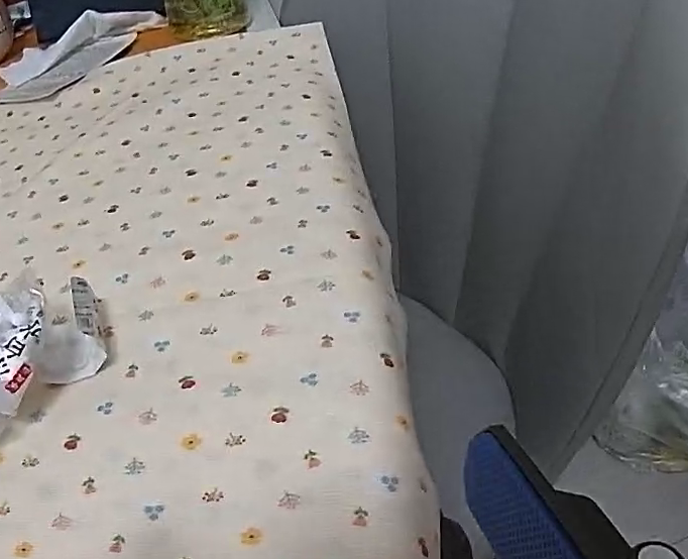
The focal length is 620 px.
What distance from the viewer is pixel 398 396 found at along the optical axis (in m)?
0.263

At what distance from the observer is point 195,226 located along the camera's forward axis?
0.350m

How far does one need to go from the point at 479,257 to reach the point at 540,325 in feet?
0.374

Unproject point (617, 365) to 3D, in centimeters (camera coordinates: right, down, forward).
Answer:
(20.6, 6.4, 42.8)

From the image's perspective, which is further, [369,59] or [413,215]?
[413,215]

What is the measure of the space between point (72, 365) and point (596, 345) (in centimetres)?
36.2

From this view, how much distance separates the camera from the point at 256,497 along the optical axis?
0.220m

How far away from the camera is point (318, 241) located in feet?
1.086

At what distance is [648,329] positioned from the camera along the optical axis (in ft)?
1.344

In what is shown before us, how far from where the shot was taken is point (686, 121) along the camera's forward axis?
1.134 feet

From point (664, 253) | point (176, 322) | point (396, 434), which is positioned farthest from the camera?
point (664, 253)

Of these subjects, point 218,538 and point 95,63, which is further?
point 95,63

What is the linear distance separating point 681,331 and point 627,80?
28.63 inches

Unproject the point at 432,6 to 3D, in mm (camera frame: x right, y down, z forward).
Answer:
(95, -261, 560)

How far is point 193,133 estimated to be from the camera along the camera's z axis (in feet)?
1.424

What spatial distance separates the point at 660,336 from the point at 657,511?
0.964ft

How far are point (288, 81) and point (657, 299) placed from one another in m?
0.333

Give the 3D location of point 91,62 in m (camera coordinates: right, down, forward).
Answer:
(-0.260, -0.231, 0.585)

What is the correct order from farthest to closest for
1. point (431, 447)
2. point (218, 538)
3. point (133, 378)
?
point (431, 447), point (133, 378), point (218, 538)

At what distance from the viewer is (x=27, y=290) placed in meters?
0.259

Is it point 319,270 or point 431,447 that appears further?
point 431,447

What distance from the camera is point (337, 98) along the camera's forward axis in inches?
19.14

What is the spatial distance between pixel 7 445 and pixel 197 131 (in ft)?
0.898
